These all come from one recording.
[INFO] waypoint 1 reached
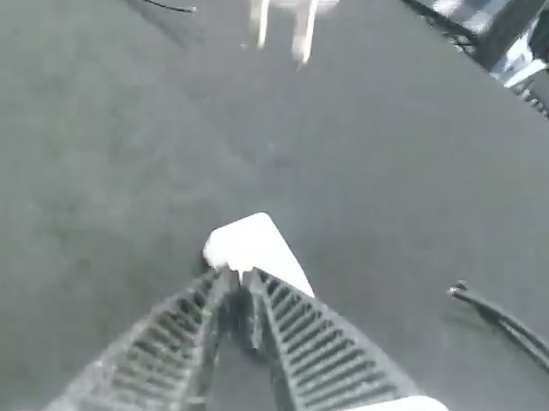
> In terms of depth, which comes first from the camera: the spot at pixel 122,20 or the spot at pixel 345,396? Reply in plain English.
Closer: the spot at pixel 345,396
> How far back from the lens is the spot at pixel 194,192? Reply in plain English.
Close to 9.5 inches.
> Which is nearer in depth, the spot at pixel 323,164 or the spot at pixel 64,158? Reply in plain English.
The spot at pixel 64,158 is closer to the camera.
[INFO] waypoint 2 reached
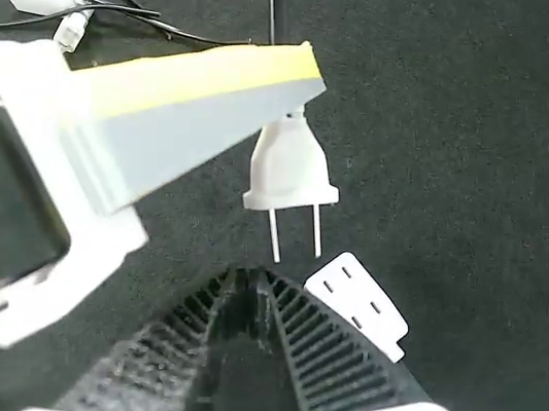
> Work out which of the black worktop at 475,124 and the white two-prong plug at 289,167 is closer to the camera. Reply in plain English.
The closer one is the white two-prong plug.
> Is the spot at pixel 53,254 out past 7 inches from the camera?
no
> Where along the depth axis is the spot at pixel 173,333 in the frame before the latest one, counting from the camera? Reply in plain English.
Maybe 4.0 inches.
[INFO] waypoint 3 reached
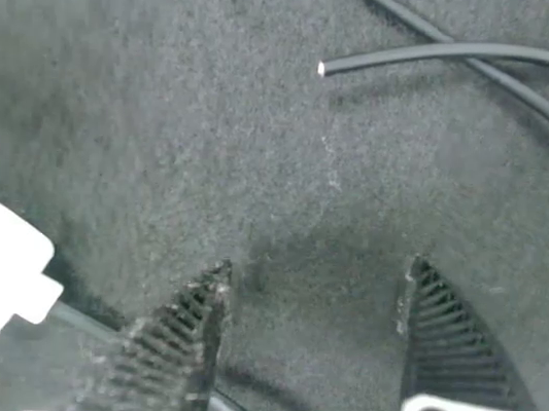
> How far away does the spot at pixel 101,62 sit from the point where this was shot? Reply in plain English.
I'd say 4.7 inches.
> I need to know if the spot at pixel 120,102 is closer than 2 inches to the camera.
no
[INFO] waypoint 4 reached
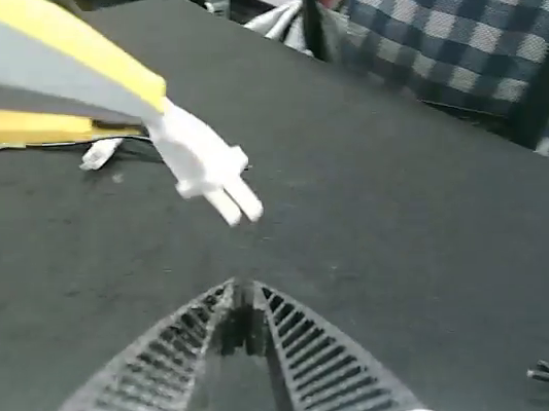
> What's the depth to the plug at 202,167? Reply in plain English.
About 4.9 inches from the camera.
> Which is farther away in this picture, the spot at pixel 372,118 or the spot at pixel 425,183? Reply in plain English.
The spot at pixel 372,118, it's more distant.
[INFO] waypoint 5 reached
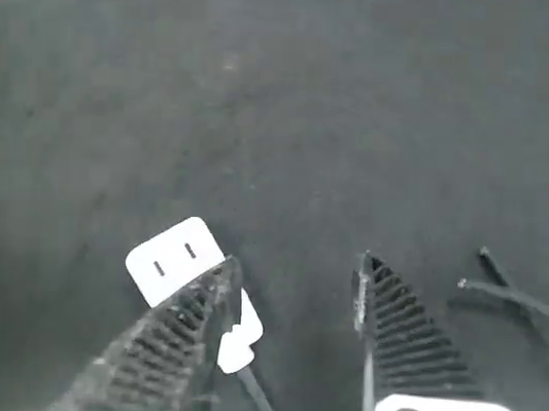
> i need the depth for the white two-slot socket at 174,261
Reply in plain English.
Depth: 6.8 inches.
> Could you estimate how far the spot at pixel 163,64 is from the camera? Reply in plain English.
Around 7.4 inches.
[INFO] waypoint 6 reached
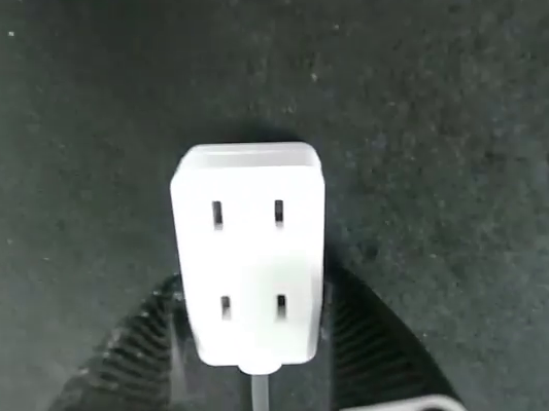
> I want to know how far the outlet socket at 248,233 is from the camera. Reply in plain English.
I'd estimate 3.9 inches.
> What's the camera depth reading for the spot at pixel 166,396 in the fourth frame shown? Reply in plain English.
3.3 inches or so.
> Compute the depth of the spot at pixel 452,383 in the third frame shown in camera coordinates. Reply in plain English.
3.4 inches.
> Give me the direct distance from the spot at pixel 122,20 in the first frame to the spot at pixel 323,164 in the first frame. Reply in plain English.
Somewhere around 6.3 inches.
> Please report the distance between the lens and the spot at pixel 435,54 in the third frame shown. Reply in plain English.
Depth: 4.6 inches.
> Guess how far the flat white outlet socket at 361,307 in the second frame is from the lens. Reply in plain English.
The camera is 8.8 inches from the flat white outlet socket at 361,307 in the second frame.
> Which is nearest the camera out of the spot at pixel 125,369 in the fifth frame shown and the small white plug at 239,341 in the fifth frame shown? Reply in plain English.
The spot at pixel 125,369 in the fifth frame shown is in front.
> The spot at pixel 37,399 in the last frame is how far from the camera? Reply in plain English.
Estimated at 6.7 inches.
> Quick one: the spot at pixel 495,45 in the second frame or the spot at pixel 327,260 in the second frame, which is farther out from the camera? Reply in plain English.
It's the spot at pixel 495,45 in the second frame.
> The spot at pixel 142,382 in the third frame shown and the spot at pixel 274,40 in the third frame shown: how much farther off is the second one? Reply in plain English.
By about 1.3 inches.
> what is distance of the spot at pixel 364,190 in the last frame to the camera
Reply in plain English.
Maybe 4.5 inches.
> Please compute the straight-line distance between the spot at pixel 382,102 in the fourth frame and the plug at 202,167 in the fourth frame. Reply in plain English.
approx 15.1 inches
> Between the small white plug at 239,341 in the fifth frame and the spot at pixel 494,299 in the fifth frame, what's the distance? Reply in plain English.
It comes to 4.4 inches.
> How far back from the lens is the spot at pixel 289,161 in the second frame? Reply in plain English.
Its depth is about 4.8 inches.
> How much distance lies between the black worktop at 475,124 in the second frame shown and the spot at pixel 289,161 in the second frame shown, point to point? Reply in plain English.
Straight line: 8.4 inches.
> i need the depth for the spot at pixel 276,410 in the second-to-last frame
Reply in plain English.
It's roughly 7.1 inches from the lens.
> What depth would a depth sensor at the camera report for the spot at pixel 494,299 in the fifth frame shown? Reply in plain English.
7.9 inches.
